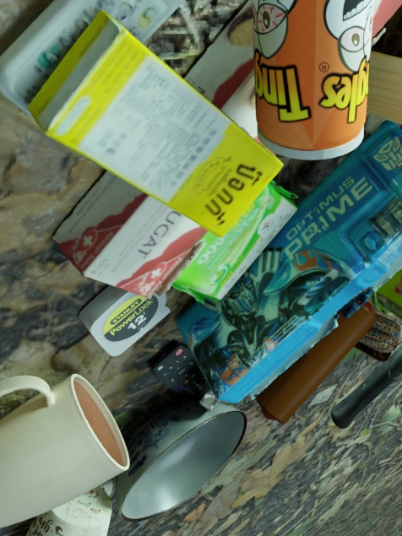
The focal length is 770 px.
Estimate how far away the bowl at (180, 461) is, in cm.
76.3
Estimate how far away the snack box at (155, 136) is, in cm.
41.8
